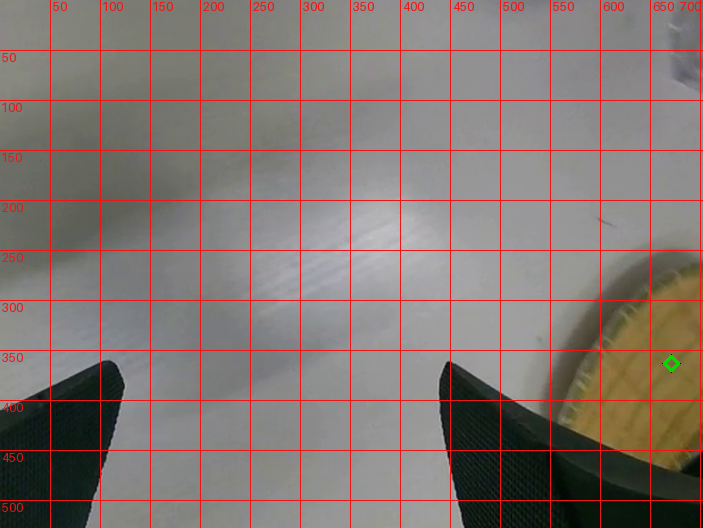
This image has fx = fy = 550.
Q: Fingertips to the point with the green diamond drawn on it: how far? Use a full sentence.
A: The point with the green diamond drawn on it is located 33.3cm from the end effector's fingertips.
